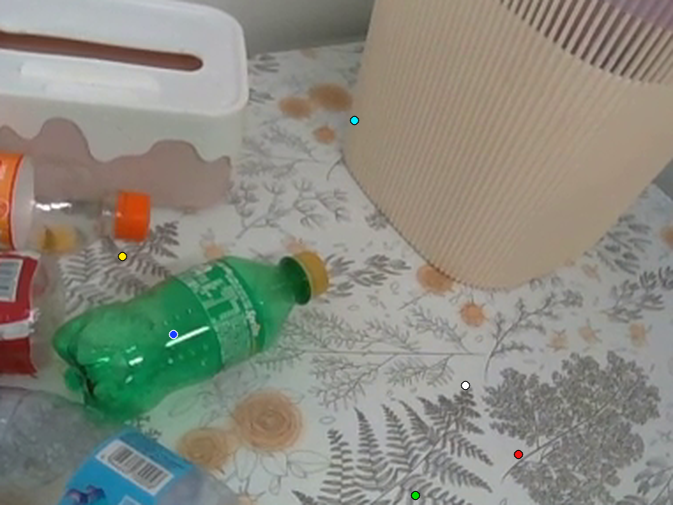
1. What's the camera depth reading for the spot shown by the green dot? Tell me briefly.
Depth: 15.5 in.
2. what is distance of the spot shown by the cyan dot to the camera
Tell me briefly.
21.6 in.
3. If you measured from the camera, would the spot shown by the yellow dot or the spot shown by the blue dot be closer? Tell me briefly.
Should be the spot shown by the blue dot.
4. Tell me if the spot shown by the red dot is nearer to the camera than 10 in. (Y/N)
N.
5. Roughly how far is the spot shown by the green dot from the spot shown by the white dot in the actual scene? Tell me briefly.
3.5 in
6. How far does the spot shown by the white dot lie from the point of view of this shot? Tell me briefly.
About 17.8 in.
